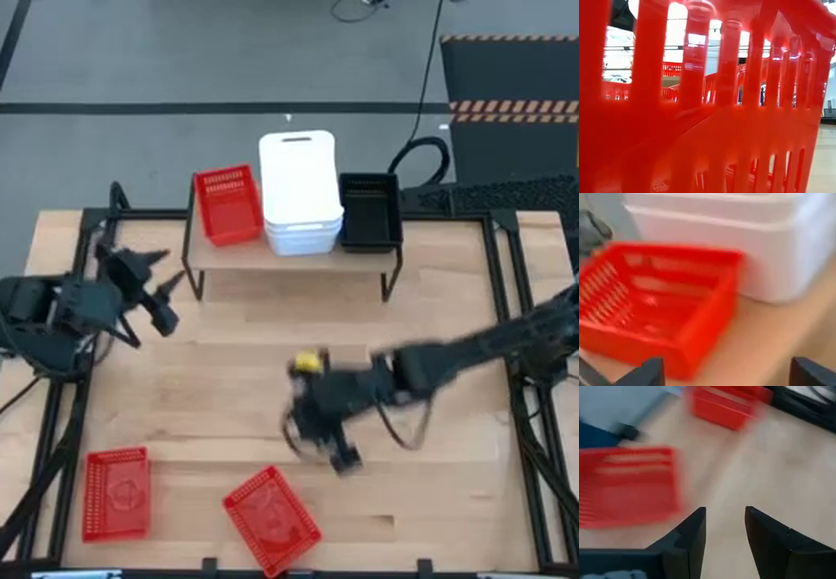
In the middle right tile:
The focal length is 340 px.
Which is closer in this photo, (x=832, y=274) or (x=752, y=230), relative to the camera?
(x=752, y=230)

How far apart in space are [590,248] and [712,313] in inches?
115.43

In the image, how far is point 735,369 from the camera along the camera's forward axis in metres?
0.264

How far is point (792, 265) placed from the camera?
0.287m

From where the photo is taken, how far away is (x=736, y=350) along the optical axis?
28.1 cm

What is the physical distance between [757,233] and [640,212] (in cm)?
13.0

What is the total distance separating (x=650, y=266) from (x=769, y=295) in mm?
119

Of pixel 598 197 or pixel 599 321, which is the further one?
pixel 598 197

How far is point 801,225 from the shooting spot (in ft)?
0.880

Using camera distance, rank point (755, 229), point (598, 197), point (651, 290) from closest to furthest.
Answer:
point (755, 229) < point (651, 290) < point (598, 197)

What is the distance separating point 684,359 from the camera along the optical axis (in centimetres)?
24.1

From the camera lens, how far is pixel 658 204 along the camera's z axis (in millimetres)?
324

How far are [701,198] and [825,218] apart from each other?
111 mm

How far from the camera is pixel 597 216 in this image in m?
3.530

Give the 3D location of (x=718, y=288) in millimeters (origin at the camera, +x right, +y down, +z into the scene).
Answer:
(8, 0, 266)

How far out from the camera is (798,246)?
277 millimetres

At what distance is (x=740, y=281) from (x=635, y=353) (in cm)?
11.3

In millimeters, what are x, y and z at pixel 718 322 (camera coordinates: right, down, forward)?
(9, 27, 280)

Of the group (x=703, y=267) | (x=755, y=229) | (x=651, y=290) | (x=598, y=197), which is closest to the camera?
(x=755, y=229)

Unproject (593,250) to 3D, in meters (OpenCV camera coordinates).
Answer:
(-0.988, -0.334, 2.932)

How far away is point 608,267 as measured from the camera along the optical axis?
1.103ft

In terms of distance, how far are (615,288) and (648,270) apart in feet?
0.125

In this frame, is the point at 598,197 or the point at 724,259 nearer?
the point at 724,259
